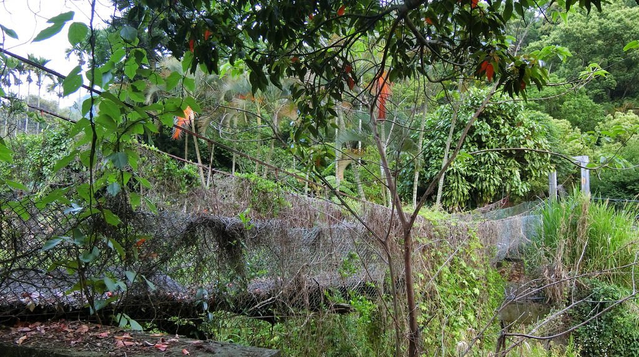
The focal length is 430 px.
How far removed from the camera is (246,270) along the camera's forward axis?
314 centimetres

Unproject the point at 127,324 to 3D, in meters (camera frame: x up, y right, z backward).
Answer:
(-0.82, -1.07, -2.40)

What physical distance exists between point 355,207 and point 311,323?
4.13ft

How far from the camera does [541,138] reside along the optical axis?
10.2 metres

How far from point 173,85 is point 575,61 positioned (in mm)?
21423

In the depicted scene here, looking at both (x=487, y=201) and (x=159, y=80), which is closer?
(x=159, y=80)

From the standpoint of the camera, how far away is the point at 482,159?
10.3 metres

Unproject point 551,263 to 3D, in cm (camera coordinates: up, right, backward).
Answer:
(-130, 356, -659)

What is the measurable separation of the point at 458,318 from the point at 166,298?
312cm

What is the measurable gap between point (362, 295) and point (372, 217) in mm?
738

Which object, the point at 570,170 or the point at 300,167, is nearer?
the point at 300,167

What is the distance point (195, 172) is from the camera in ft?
16.0

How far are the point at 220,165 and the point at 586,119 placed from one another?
15.0 metres

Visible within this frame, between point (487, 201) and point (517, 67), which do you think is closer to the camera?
point (517, 67)

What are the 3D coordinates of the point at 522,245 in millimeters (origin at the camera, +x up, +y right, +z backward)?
(-1195, 3637, -7695)

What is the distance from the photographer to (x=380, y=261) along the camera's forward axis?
402 cm

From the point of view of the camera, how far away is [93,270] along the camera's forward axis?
2234 millimetres

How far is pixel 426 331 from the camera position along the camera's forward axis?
4215 mm

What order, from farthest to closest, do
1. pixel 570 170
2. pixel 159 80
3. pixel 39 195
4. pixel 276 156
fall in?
1. pixel 276 156
2. pixel 570 170
3. pixel 39 195
4. pixel 159 80

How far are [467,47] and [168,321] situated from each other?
8.28ft

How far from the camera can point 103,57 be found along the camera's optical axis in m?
3.07

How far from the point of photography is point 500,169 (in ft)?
33.5

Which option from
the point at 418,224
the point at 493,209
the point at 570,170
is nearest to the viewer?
the point at 418,224
